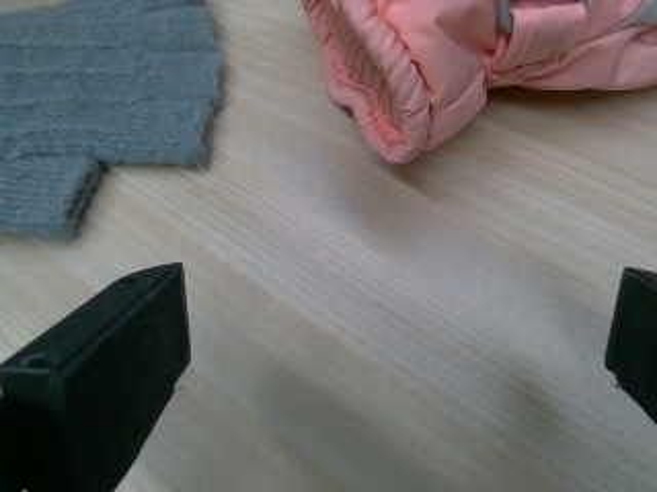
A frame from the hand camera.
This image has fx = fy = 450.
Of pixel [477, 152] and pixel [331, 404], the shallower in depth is pixel [331, 404].
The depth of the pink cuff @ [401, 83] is 4.0 inches.
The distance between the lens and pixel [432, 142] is 4.6 inches.
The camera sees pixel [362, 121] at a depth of 5.3 inches.
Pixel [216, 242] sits 5.3 inches from the camera.
